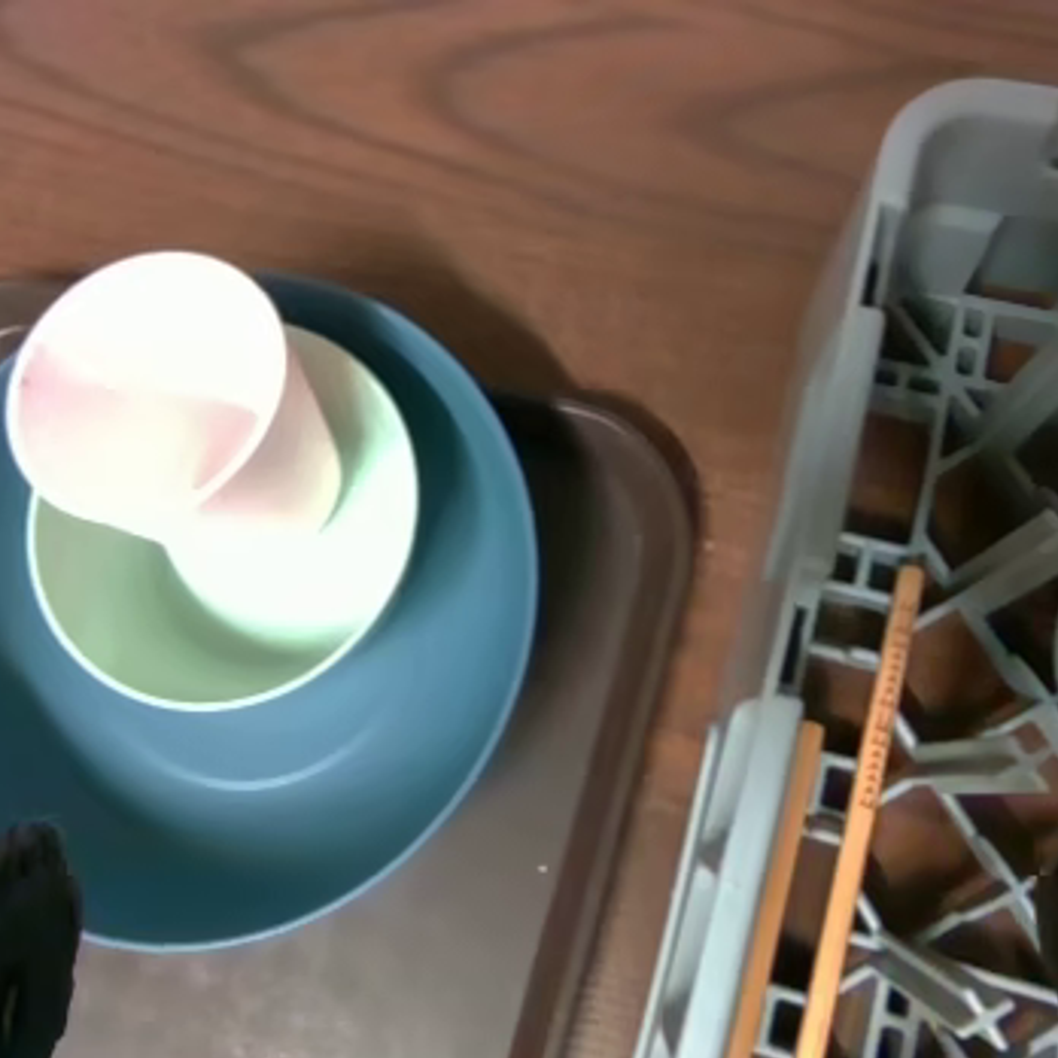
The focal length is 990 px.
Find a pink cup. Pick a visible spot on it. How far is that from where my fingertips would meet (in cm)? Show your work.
Where the fingertips would meet: pixel (542, 905), depth ≈ 9.5 cm
Pink cup: pixel (165, 421), depth ≈ 28.2 cm
Ahead = object depth - fingertip depth = 28.2 - 9.5 = 18.7 cm
Right of the fingertips ≈ -10.8 cm
Down from the fingertips ≈ -7.0 cm
Distance = √(ahead² + right² + down²) = √(18.7² + (-10.8)² + (-7.0)²) = 22.7 cm
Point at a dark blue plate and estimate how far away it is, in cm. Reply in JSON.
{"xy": [238, 816], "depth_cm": 31.4}
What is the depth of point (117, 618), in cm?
30.3
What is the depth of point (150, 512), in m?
0.247
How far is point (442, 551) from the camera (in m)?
0.323
